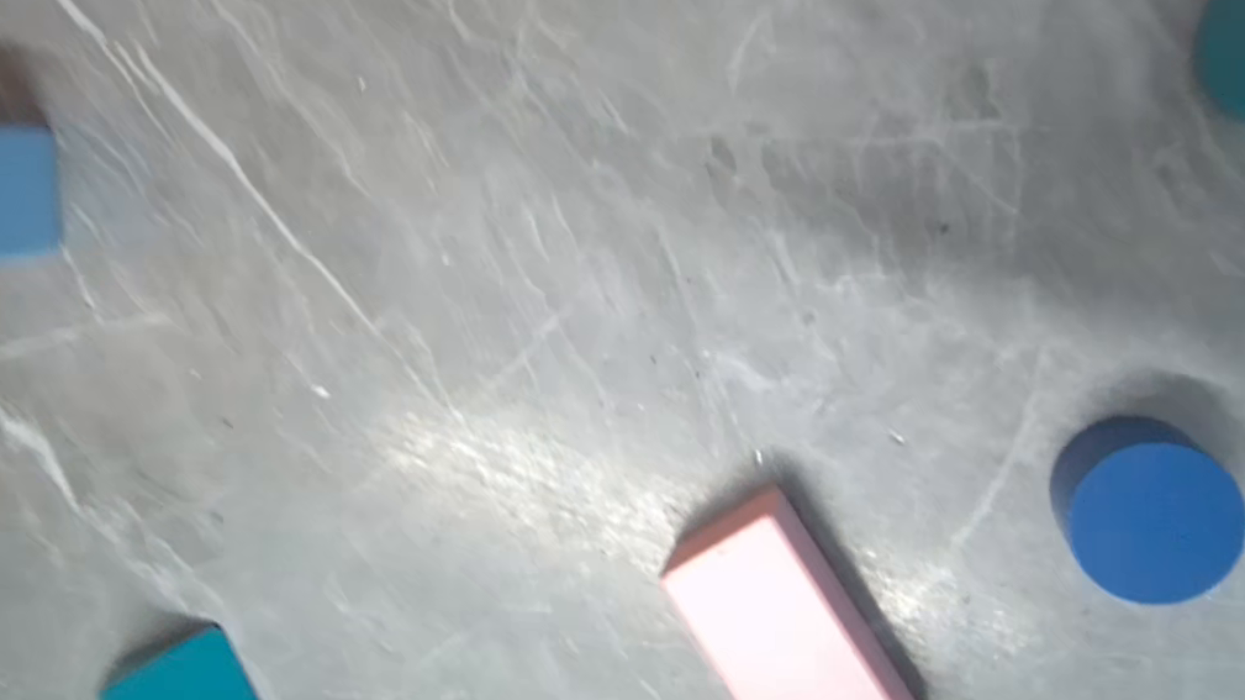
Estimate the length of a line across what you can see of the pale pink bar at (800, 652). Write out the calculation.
Actual span ≈ 3.1 cm
Edge pixels: (733, 696), (859, 615)
Span in the image = √((859 - 733)² + (696 - 615)²) = 150 px
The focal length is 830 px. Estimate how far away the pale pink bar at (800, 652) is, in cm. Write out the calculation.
Depth = focal length · actual span / span in the image = 830 · 3.1 / 150 = 17.2 cm
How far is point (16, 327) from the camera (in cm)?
22.2
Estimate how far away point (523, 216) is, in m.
0.184
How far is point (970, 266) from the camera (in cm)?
16.5
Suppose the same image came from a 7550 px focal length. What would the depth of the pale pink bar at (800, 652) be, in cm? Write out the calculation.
Depth = focal length · actual span / span in the image = 7550 · 3.1 / 150 = 156.0 cm
